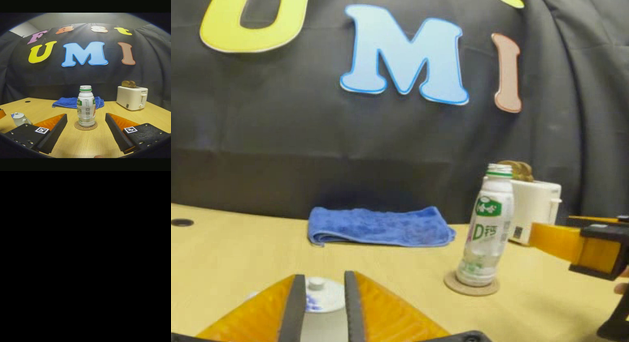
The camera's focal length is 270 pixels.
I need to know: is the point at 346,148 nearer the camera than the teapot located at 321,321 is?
No
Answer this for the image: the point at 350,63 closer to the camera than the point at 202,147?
No
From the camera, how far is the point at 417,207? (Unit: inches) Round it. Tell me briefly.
31 inches or so.
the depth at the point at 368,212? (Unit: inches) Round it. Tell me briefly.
Close to 28 inches.
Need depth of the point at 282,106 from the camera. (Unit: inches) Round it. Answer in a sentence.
Its depth is about 24 inches.
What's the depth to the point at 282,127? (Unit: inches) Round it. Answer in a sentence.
I'd say 24 inches.
